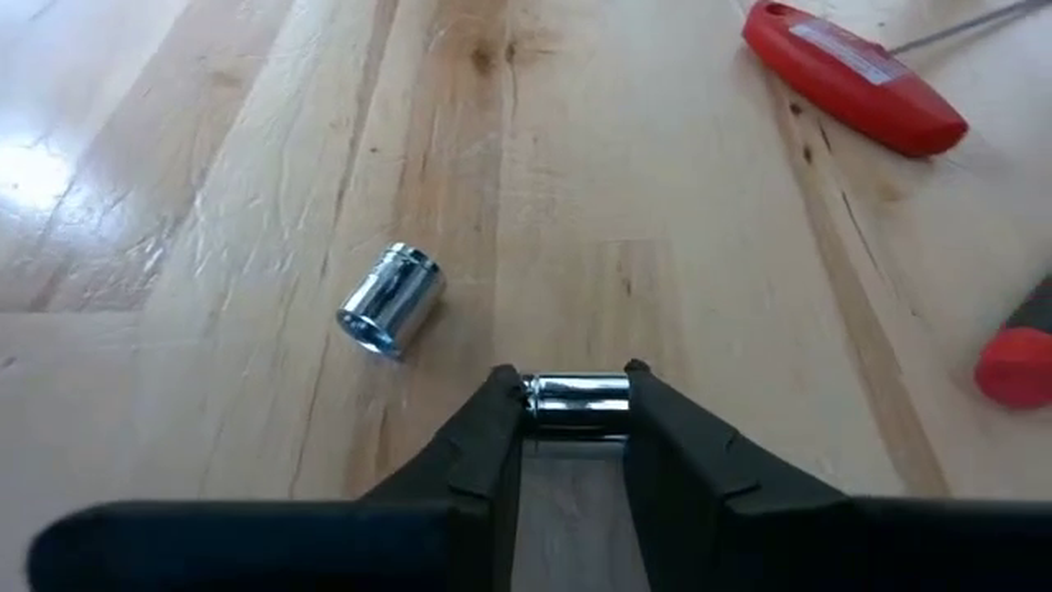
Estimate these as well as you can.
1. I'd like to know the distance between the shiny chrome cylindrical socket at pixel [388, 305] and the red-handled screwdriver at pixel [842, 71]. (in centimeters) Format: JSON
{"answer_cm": 14.2}
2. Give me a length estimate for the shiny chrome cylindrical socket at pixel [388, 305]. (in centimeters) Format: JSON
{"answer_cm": 2.4}
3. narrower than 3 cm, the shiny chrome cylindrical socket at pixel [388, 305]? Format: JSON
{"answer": true}
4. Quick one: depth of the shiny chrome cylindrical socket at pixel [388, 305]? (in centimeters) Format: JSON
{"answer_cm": 11.3}
